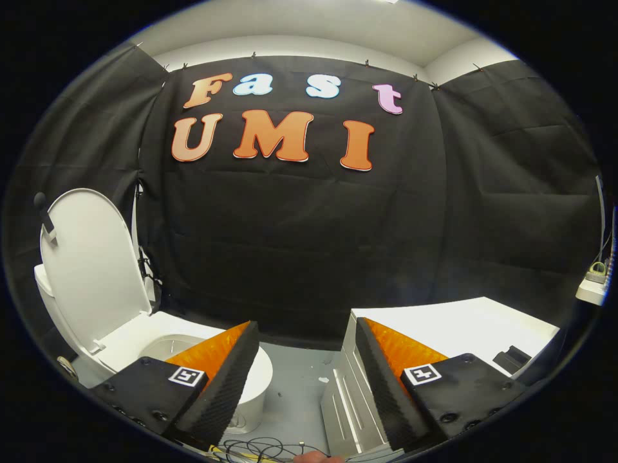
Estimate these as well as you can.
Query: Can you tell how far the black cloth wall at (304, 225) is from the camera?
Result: 41.6 inches
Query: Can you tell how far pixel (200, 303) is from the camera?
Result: 46.9 inches
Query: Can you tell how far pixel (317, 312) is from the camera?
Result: 44.7 inches
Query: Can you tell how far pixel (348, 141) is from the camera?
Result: 39.2 inches
